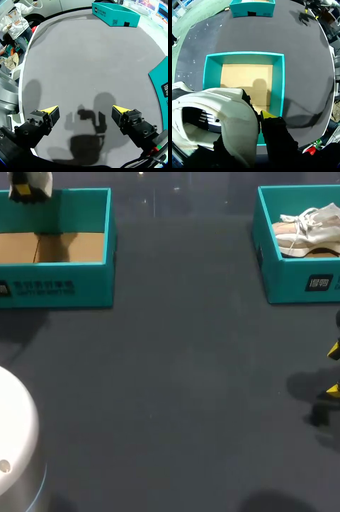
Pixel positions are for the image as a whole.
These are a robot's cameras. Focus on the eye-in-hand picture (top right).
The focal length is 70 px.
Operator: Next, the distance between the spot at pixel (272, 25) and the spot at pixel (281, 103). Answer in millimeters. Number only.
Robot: 484
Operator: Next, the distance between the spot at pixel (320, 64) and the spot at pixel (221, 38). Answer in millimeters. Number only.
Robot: 708
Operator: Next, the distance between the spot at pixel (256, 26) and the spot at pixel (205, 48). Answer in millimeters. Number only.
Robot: 371
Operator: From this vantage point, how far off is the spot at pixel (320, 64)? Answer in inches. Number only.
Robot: 14.9
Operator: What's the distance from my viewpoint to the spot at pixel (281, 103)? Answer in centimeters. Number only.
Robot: 23.5
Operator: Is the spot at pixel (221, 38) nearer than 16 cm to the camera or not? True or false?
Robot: False
